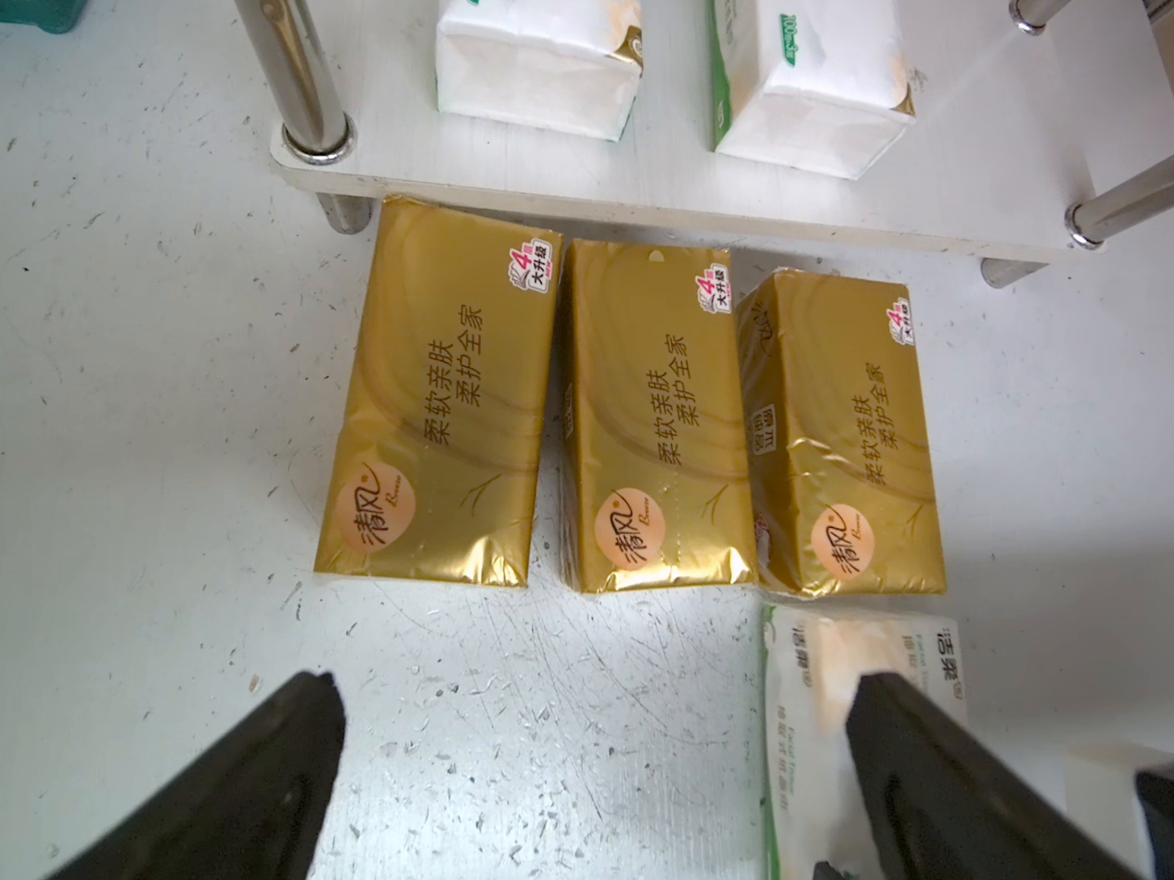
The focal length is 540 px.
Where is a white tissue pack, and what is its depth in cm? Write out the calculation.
Pixel: (538, 43)
Opposite edges: (437, 25), (640, 25)
Size in the image = 640 − 437 = 203 px
Physical size ≈ 8.5 cm
Distance from the camera = focal length × physical size / size in the image = 540 × 8.5 / 203 = 22.6 cm
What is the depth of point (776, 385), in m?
0.278
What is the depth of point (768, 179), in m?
0.300
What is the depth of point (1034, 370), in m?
0.400
